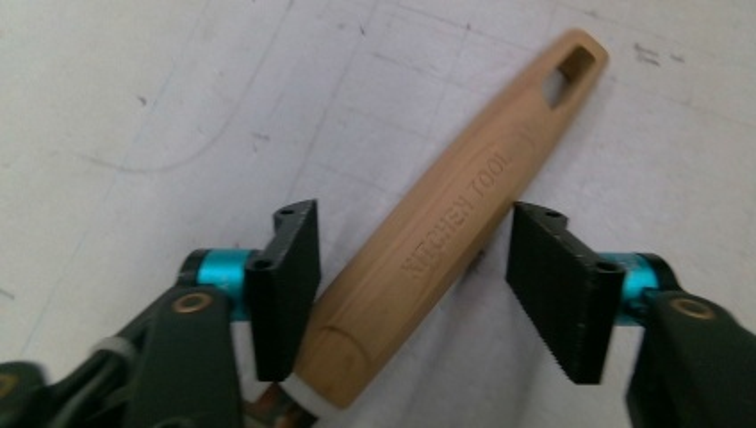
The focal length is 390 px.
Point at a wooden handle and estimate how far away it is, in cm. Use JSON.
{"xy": [394, 280], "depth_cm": 8.4}
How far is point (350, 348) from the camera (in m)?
0.081
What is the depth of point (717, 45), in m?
0.122
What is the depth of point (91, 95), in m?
0.119
